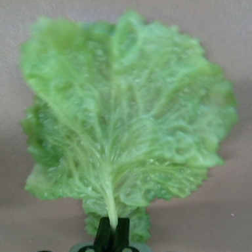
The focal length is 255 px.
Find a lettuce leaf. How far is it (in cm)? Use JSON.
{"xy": [124, 114], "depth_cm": 13.9}
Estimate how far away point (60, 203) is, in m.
0.166
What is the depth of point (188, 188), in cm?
14.9
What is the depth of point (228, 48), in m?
0.136
